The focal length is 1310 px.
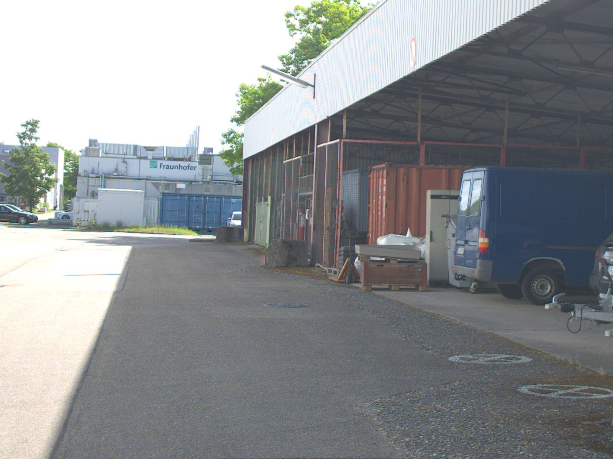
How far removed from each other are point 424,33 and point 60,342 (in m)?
10.1

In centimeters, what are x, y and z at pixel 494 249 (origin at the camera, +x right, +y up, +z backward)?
(310, -33, -2163)

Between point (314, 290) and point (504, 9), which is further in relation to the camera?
point (314, 290)

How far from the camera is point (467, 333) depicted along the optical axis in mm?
16476

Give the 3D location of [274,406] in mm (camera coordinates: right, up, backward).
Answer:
(-253, -1372, -10215)

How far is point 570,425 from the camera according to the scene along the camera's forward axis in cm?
942

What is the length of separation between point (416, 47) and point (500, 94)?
15.9 m

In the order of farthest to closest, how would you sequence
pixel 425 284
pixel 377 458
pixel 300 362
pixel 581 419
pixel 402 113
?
pixel 402 113 > pixel 425 284 > pixel 300 362 > pixel 581 419 > pixel 377 458

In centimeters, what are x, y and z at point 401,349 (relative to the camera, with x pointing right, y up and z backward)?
(106, -133, -1465)

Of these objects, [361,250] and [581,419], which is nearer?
[581,419]

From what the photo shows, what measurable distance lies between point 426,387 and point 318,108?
86.3 feet

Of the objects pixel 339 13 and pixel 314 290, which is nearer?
pixel 314 290

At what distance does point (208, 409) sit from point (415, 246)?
16074 mm

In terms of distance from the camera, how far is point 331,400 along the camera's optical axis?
418 inches

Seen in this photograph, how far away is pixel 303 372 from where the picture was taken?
12.4 m

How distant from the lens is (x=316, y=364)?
1307cm

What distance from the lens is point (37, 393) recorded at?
10.7m

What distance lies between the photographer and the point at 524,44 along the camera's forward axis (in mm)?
27802

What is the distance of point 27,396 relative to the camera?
10.5 metres

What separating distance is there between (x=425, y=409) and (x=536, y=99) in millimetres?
29390

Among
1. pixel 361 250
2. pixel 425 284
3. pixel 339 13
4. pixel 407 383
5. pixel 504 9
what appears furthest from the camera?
pixel 339 13

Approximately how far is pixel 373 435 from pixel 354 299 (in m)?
13.9

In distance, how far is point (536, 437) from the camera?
8.88 m
